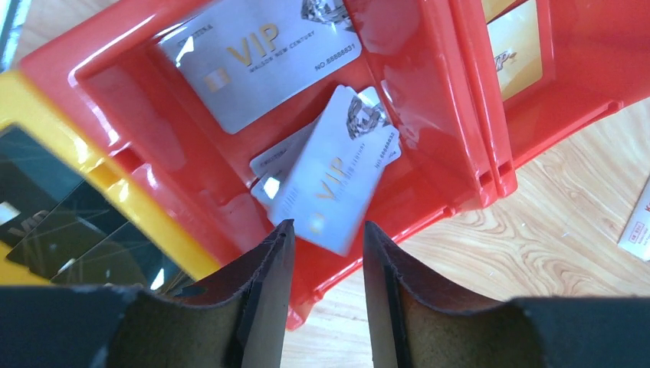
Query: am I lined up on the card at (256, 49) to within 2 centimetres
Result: no
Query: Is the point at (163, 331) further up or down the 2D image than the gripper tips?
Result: The point at (163, 331) is further down in the 2D image.
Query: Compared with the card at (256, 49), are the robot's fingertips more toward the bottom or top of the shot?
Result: The robot's fingertips are closer to the bottom edge than the card at (256, 49).
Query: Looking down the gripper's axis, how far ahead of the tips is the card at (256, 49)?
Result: 7.7 centimetres along the approach axis.
